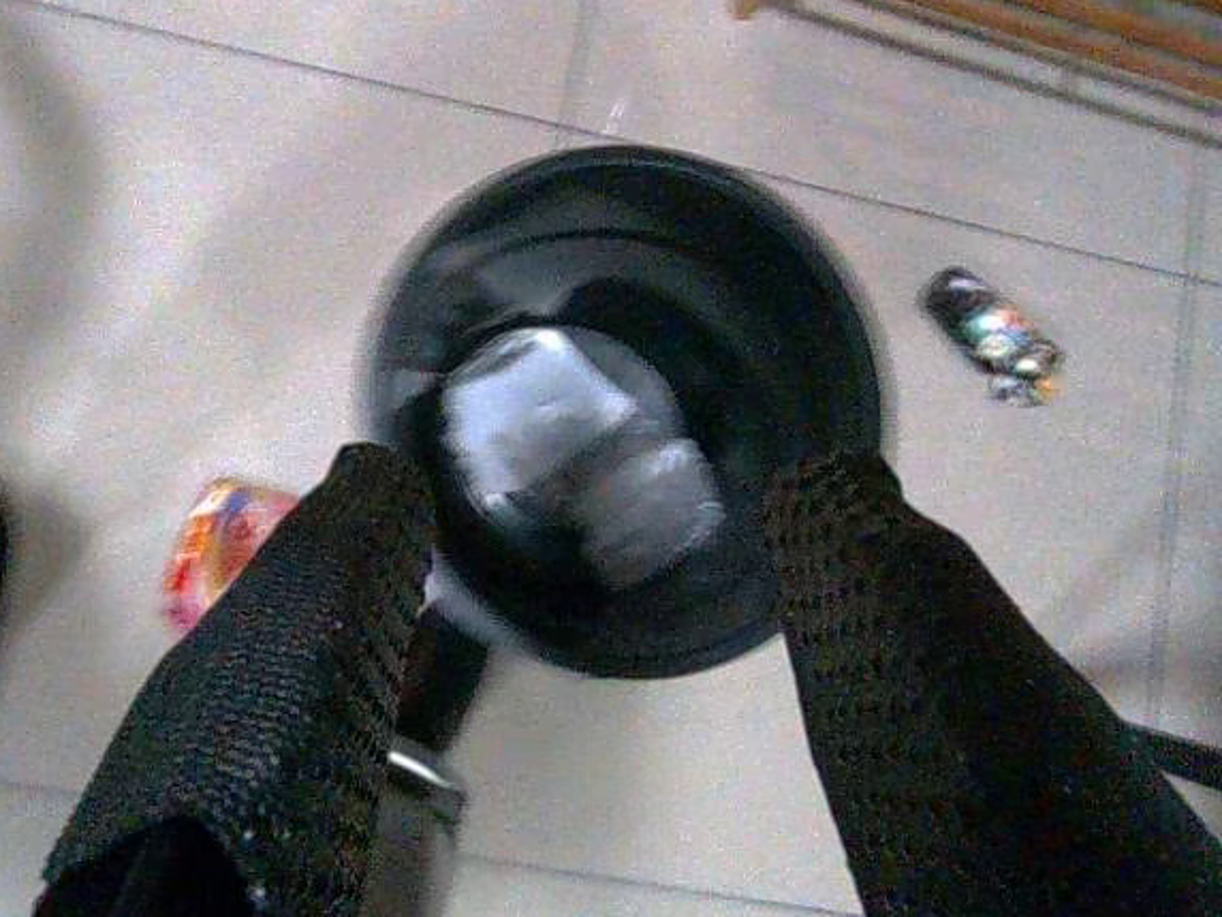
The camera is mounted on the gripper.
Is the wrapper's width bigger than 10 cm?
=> no
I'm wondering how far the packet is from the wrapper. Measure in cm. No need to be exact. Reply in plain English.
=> About 60 cm apart.
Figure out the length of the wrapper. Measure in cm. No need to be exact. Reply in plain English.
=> Approximately 13 cm.
